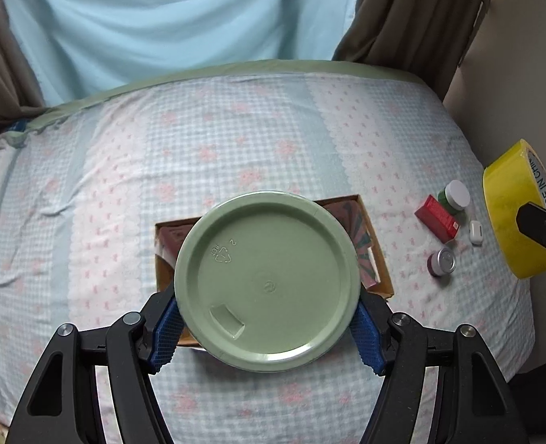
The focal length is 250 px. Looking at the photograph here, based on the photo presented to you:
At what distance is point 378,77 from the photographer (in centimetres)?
64.3

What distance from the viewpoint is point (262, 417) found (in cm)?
31.1

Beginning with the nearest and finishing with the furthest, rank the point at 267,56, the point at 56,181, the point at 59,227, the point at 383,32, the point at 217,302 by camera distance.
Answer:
the point at 217,302 → the point at 59,227 → the point at 56,181 → the point at 383,32 → the point at 267,56

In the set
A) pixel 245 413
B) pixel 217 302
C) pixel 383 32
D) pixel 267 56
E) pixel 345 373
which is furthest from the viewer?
pixel 267 56

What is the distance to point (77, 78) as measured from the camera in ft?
2.150

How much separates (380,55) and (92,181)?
95.2cm

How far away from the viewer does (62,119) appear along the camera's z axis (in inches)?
20.56

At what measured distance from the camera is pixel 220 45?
2.422 feet

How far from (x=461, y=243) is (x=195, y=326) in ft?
1.936

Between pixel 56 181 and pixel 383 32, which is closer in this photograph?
pixel 56 181

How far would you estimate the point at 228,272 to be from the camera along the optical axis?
3.30 inches

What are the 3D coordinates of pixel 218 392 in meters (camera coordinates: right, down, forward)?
(-0.085, 0.278, 0.325)

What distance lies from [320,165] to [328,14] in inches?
26.80

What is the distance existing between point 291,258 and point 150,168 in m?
0.491

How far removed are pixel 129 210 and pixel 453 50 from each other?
3.727ft

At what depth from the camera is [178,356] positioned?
1.127ft

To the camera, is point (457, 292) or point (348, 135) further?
point (348, 135)

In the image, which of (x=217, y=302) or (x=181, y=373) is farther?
(x=181, y=373)

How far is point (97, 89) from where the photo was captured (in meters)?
0.744

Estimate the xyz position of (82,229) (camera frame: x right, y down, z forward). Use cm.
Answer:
(-40.2, 2.3, 41.1)

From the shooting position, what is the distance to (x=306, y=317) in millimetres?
82

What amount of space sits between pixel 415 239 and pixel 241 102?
1.667 feet

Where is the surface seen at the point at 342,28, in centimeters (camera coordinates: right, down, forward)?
(28.0, -75.1, 72.7)
